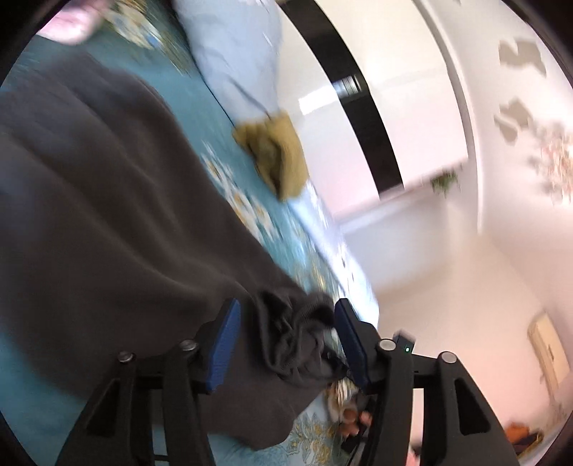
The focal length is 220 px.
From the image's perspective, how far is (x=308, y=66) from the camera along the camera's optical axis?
1290 mm

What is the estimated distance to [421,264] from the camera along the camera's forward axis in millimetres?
2404

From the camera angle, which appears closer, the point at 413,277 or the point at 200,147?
the point at 200,147

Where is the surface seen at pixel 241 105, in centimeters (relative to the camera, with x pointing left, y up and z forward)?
(12.1, 39.4, 51.9)

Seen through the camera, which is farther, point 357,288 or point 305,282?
point 357,288

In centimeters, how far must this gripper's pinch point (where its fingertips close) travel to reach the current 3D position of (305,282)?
38.4

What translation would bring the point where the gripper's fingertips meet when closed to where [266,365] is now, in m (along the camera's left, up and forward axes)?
(0.018, -0.081, 0.061)

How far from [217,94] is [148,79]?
30.2 centimetres

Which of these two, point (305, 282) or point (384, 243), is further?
point (384, 243)

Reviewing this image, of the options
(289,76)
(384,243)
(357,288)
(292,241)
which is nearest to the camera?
(292,241)

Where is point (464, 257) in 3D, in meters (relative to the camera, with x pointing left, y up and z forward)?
(-2.197, -0.139, 2.029)

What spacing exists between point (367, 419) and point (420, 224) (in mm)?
3156

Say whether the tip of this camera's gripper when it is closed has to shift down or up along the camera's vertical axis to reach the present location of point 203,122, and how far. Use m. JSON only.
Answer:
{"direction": "up", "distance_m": 0.274}

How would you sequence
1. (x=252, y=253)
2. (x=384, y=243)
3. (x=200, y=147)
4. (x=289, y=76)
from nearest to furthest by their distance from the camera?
(x=252, y=253), (x=200, y=147), (x=289, y=76), (x=384, y=243)

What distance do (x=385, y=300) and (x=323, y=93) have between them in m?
2.33

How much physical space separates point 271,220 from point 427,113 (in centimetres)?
203.0

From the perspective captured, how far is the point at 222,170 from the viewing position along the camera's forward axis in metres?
0.36

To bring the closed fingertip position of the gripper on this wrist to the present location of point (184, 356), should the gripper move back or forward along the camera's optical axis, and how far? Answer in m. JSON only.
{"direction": "back", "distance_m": 0.066}

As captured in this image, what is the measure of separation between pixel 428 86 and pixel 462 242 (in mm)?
1916

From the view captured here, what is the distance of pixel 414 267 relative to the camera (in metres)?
2.46

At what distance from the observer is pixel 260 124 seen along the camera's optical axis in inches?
19.86

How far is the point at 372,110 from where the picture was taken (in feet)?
4.92

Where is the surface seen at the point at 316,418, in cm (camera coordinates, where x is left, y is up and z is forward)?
(-4.7, -25.8, 25.3)

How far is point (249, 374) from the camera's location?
0.17 meters

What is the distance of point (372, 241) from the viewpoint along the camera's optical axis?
316.4 cm

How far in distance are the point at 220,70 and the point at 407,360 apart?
683 mm

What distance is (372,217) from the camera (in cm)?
349.2
